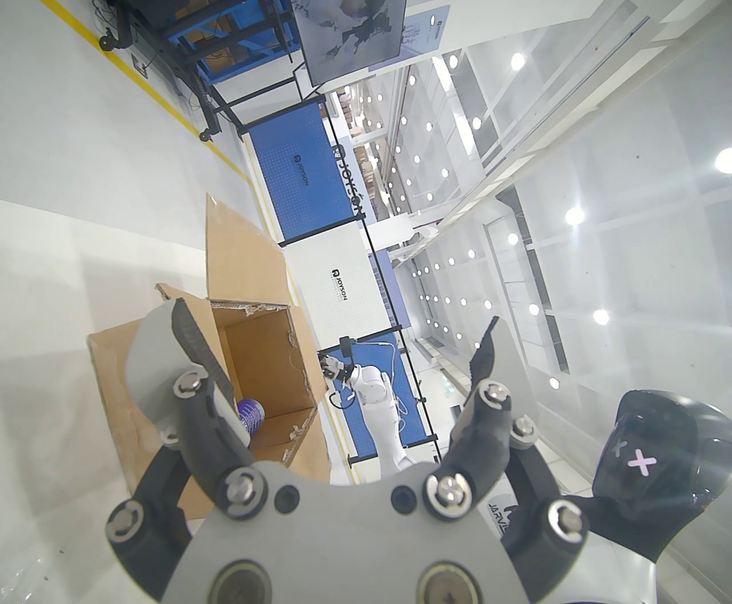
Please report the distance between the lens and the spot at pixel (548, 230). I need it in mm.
4440 mm

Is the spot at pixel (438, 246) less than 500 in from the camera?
yes

